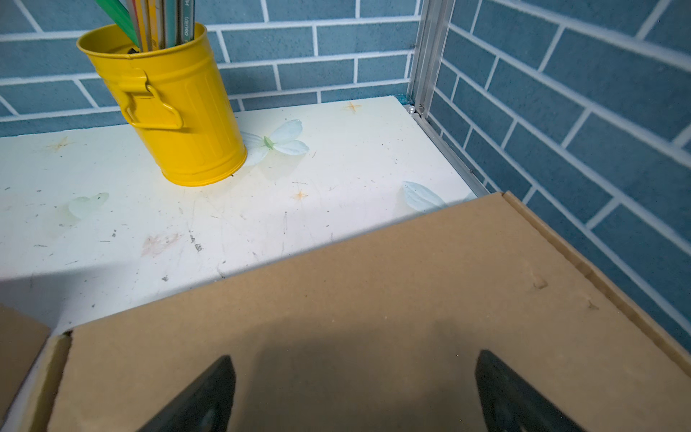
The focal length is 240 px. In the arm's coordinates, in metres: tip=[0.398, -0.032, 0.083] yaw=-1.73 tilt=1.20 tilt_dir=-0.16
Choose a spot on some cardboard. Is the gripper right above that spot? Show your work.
Cardboard: pixel (353, 330)
Going straight down, the gripper lands at: (348, 377)
Offset right in the picture ~ 0.003 m
Offset up in the picture ~ 0.019 m
Picture right, in the arm's axes = (cos(yaw), sin(yaw)) = (cos(-1.73), sin(-1.73)) = (-0.159, -0.987)
Picture up, in the arm's axes = (-sin(yaw), cos(yaw)) = (0.987, -0.159)
Move = offset right * picture right + offset up * picture up = 0.003 * (-0.159, -0.987) + 0.019 * (0.987, -0.159) = (0.018, -0.006) m
New position = tip + move = (0.398, -0.032) + (0.018, -0.006) = (0.416, -0.038) m
Distance to move = sqrt(0.018**2 + (-0.006)**2) = 0.019 m
Lined up (within 0.02 m)? 0.019 < 0.02, so yes
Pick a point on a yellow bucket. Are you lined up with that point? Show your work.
Yellow bucket: pixel (166, 89)
Going straight down, the gripper lands at: (348, 377)
Offset right in the picture ~ -0.144 m
Offset up in the picture ~ 0.179 m
Picture right, in the arm's axes = (cos(yaw), sin(yaw)) = (cos(-1.73), sin(-1.73)) = (-0.159, -0.987)
Picture up, in the arm's axes = (-sin(yaw), cos(yaw)) = (0.987, -0.159)
Move = offset right * picture right + offset up * picture up = -0.144 * (-0.159, -0.987) + 0.179 * (0.987, -0.159) = (0.200, 0.114) m
New position = tip + move = (0.398, -0.032) + (0.200, 0.114) = (0.598, 0.082) m
Distance to move = sqrt(0.200**2 + 0.114**2) = 0.230 m
Lined up (within 0.02 m)? 0.230 >= 0.02, so no
